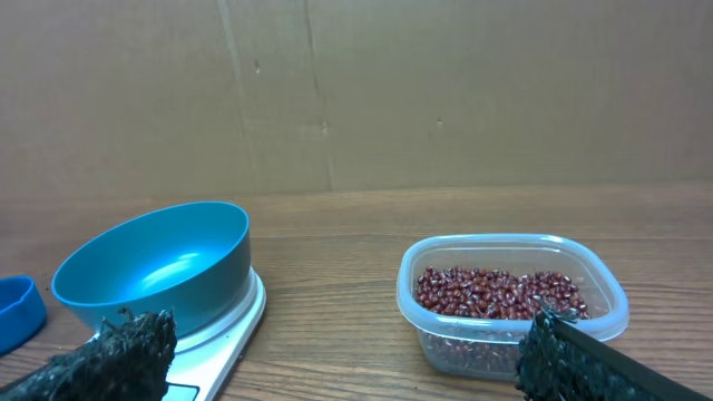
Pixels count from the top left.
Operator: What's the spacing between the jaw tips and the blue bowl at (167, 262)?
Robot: 37.2 centimetres
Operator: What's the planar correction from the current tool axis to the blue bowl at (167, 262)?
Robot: left by 21.0 centimetres / down by 16.0 centimetres
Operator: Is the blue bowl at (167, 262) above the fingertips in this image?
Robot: yes
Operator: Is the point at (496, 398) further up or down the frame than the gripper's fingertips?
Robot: down
